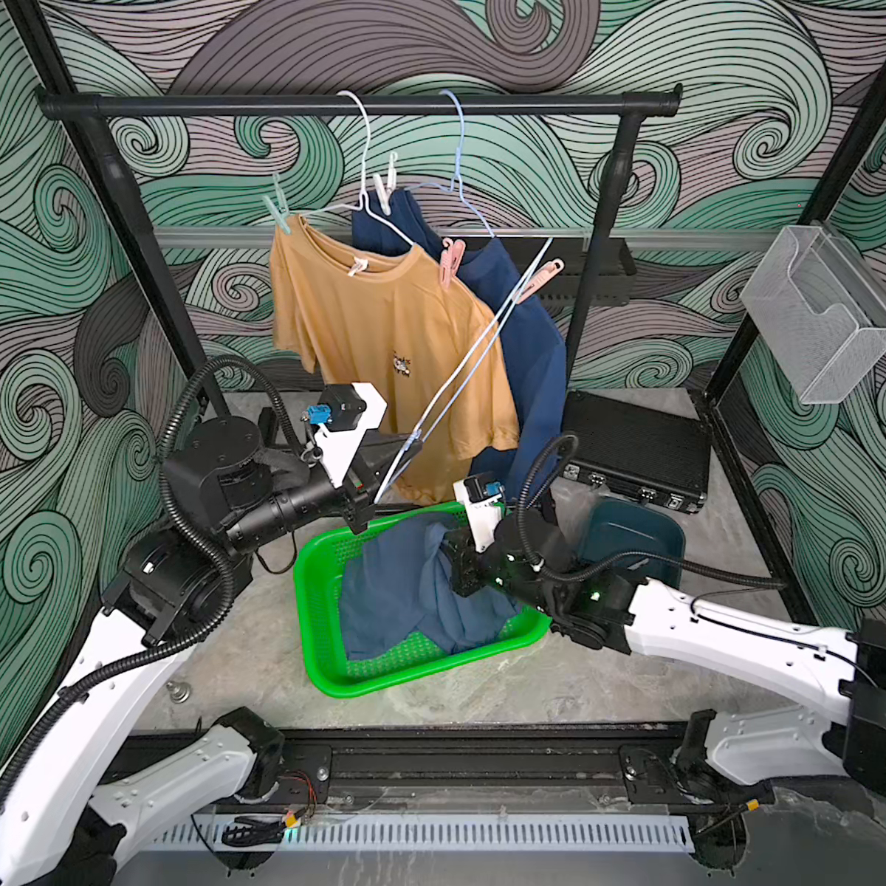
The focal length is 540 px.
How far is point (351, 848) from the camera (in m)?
0.701
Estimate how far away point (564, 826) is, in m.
0.713
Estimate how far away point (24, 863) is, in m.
0.358
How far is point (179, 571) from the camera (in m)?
0.408
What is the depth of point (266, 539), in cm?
46.9
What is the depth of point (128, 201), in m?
0.618
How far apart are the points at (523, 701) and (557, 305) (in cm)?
59.5
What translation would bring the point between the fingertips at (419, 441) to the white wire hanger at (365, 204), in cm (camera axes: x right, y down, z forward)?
-6.5, -27.7, 7.9
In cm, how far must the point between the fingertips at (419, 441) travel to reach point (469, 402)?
17.4
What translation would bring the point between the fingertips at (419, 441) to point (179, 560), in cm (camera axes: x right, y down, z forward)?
-18.2, 9.0, -13.4
